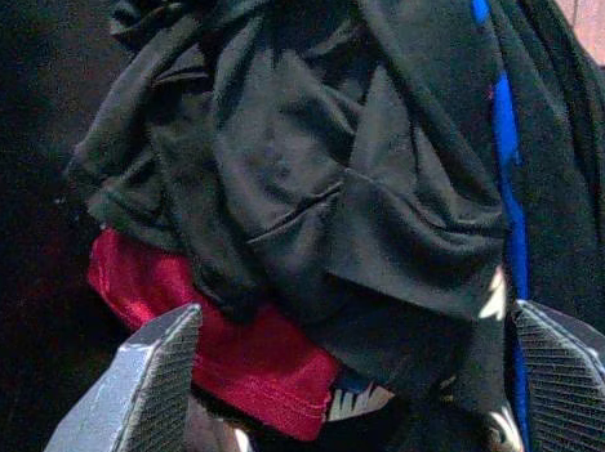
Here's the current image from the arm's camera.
For the spot at <574, 133> and the spot at <275, 144>, which is farther from the camera? Tell me briefly.
Looks like the spot at <574, 133>.

How far from the camera would you say the spot at <426, 174> is? No need to be exact. Tell me briefly.
Looks like 22 cm.

The spot at <409, 339> — depth? No need to be exact. Tell me briefly.
The depth is 24 cm.

How far into the scene is the spot at <364, 236>, counting from the camera? No need to be exact. Tell me briefly.
Depth: 21 cm.

Is the spot at <244, 222> less than 10 cm from the camera? Answer yes or no.
no

Estimate the distance from the camera to the spot at <339, 77>. No need to be exact. Tell me briefly.
Approximately 23 cm.

